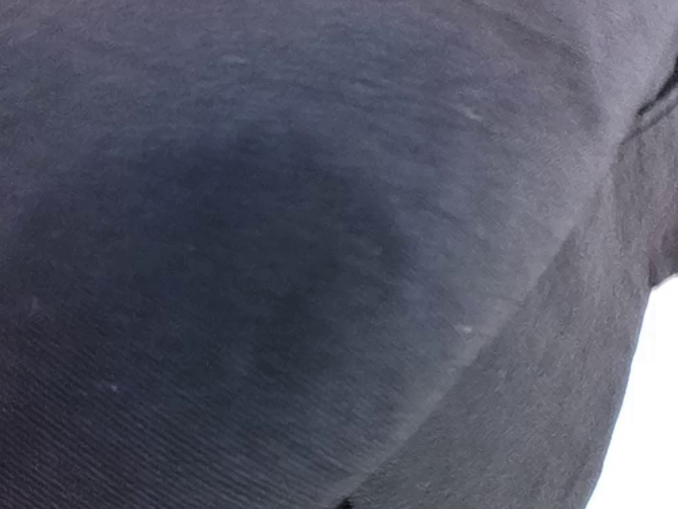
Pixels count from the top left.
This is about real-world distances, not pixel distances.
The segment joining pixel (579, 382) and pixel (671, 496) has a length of 10 centimetres.
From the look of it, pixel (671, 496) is 17 centimetres from the camera.
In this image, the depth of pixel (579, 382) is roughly 15 centimetres.
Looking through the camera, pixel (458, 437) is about 13 centimetres away.
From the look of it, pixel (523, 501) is 14 centimetres from the camera.
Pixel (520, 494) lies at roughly 14 centimetres from the camera.
